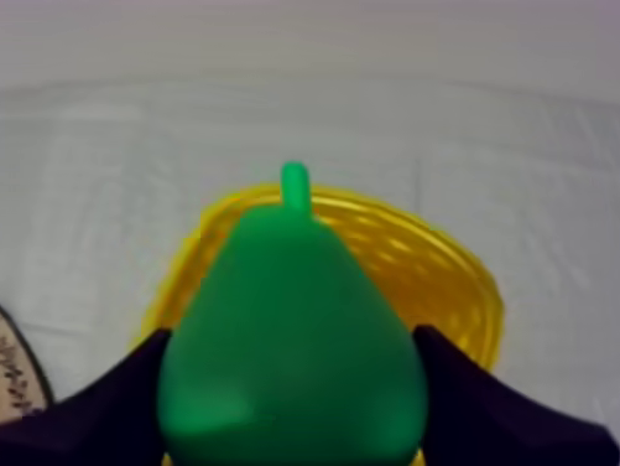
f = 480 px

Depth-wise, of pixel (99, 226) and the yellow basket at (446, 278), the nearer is the yellow basket at (446, 278).
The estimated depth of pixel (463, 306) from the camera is 267 mm.
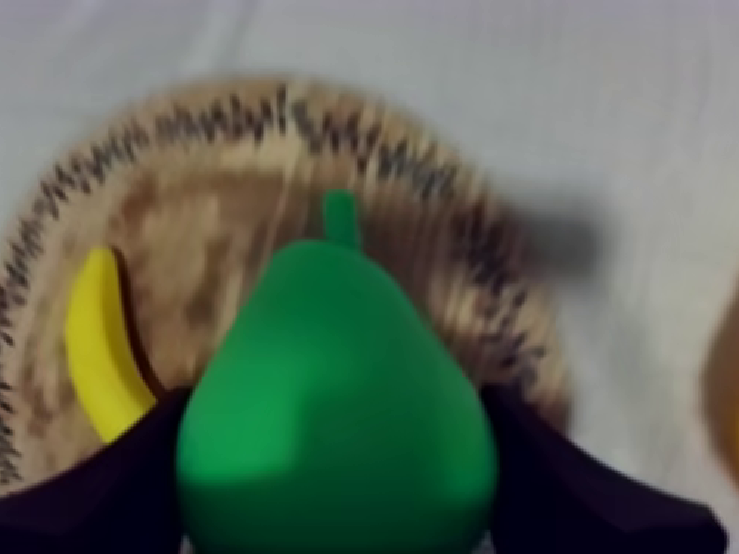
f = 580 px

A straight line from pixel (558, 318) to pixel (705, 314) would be 75 mm long.
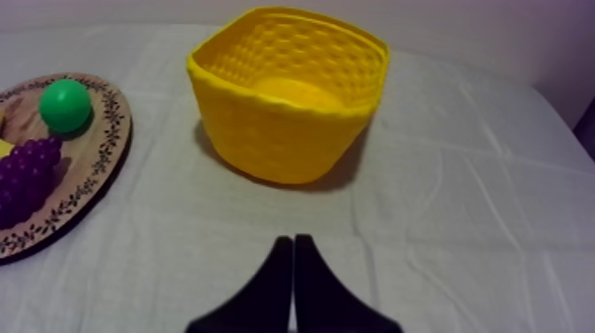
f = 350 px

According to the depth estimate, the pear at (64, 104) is 299 mm from the camera.
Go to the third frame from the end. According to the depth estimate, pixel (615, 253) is 361 mm from the camera.
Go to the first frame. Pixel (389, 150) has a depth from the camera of 383 mm.
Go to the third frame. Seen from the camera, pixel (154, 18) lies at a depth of 547 mm.
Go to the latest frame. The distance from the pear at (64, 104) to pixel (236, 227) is 232 mm.
